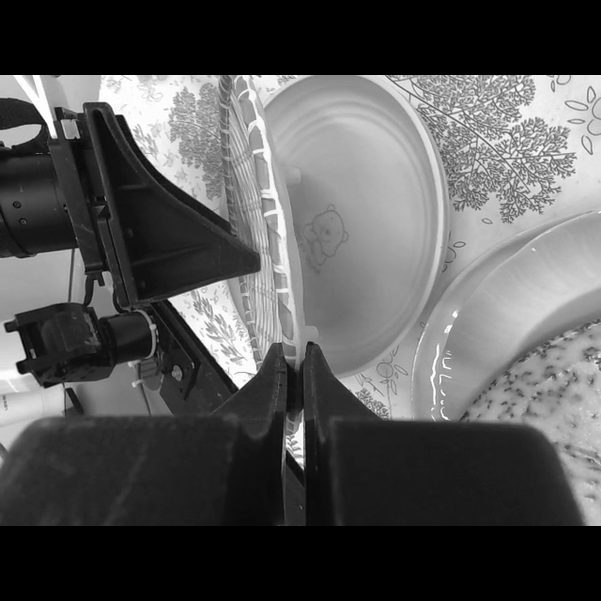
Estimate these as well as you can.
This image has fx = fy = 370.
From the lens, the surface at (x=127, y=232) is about 19.7 centimeters away.
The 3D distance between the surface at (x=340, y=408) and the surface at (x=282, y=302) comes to 4.1 centimeters.
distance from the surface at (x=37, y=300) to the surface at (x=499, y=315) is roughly 78.4 centimeters
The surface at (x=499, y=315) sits 17.0 centimeters from the camera.
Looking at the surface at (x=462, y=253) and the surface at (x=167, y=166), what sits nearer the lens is the surface at (x=462, y=253).
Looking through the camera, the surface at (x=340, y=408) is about 8.3 centimeters away.
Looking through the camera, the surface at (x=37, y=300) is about 68.8 centimeters away.
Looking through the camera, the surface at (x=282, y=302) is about 11.3 centimeters away.
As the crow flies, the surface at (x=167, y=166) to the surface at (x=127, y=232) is 25.6 centimeters.
